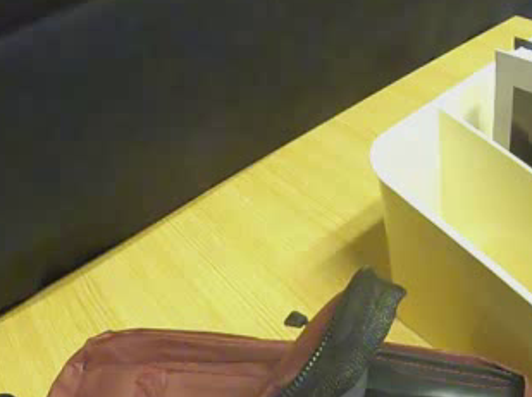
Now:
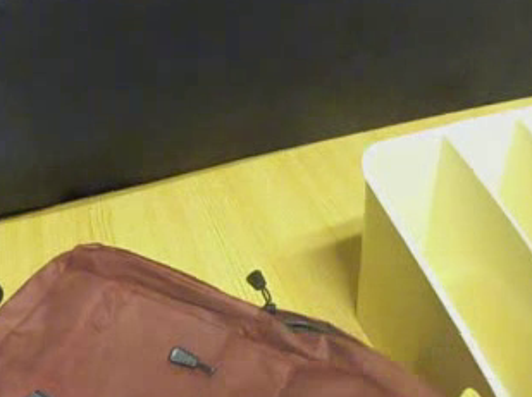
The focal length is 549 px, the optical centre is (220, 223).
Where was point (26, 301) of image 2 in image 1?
out of view
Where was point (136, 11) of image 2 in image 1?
[61, 62]
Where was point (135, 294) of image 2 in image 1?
[171, 372]
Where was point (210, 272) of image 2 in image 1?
[230, 317]
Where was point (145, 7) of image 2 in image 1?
[69, 55]
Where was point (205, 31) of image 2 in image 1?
[141, 65]
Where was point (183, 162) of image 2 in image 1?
[156, 208]
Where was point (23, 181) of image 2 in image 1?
out of view
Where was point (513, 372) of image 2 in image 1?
out of view
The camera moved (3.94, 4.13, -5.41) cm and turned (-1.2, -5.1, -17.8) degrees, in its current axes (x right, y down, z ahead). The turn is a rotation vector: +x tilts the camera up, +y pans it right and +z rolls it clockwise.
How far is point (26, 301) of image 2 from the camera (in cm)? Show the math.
Same point in image 1: out of view, so can't triangulate
Depth by eye ≈ 45.1 cm
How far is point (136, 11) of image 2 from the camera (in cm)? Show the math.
Same point in image 1: (61, 62)
Lens distortion: too large to triangulate
Depth by eye ≈ 48.3 cm
